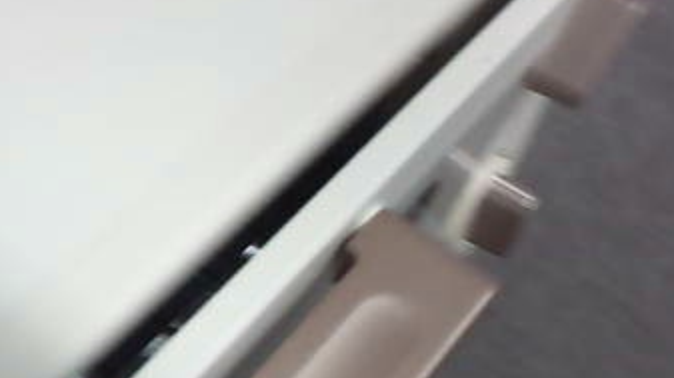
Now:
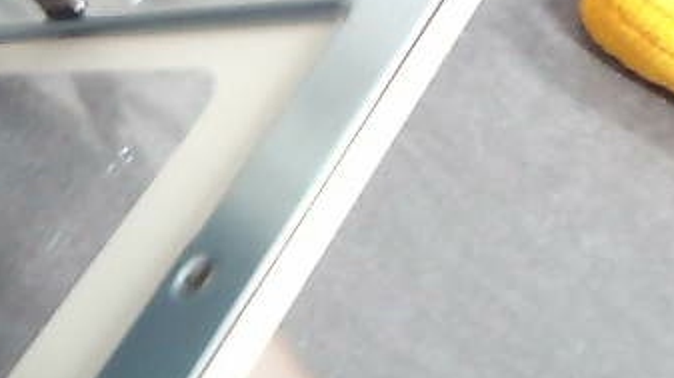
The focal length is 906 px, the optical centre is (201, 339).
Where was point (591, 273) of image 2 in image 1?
out of view
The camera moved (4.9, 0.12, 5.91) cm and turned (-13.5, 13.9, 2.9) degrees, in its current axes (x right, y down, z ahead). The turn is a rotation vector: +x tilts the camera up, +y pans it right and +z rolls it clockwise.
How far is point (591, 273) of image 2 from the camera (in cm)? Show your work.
Match in image 1: out of view, so can't triangulate
Depth by eye ≈ 34.0 cm
